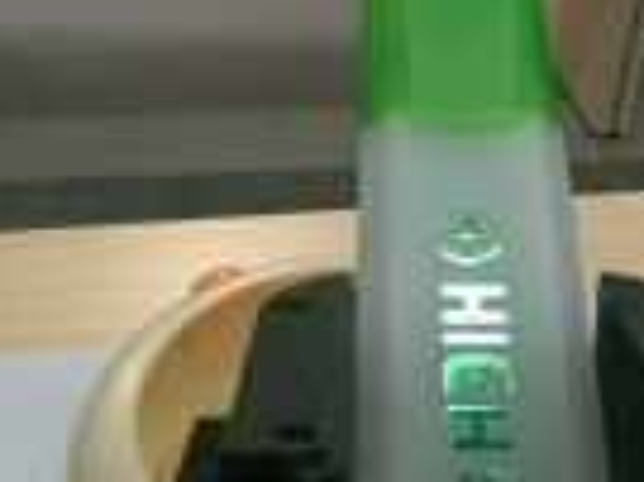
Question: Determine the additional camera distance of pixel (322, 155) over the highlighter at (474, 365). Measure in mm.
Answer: ~1624 millimetres

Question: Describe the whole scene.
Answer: A highlighter with a translucent green end and shiny green lettering stands out in front, between two black gripper jaws. Behind it are a cream-coloured rounded bowl-like object and a small orange item on a light wooden surface, with something white at the left. The background beyond the surface is grey.

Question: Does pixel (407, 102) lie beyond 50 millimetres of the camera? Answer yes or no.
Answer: yes

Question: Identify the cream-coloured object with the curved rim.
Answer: A bowl or similar rounded container

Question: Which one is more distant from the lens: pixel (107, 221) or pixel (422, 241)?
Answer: pixel (107, 221)

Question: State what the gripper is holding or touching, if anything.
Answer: The gripper has a highlighter with a frosted body between its black jaws.

